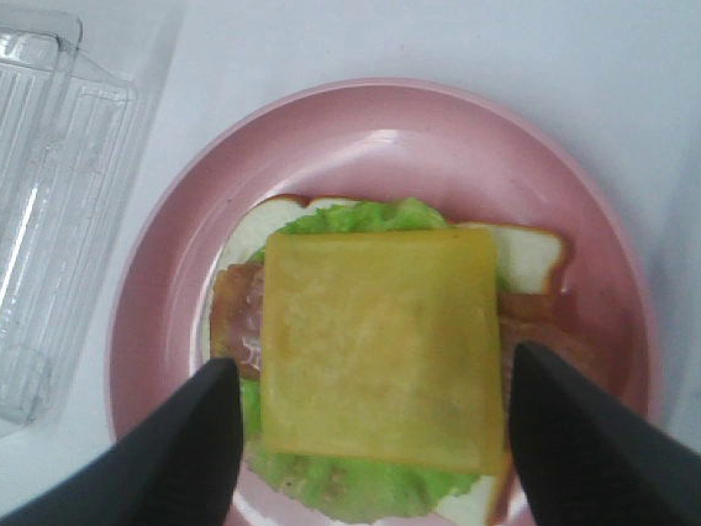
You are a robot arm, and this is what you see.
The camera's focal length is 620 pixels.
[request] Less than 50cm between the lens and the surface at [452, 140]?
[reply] Yep.
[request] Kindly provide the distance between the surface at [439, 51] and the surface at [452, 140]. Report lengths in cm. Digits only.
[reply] 4.6
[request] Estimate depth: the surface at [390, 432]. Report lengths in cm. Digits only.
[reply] 20.9
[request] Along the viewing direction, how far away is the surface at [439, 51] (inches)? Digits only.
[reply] 9.9
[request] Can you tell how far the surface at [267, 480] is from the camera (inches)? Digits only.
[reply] 9.0
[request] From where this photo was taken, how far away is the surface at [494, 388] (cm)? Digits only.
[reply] 19.6
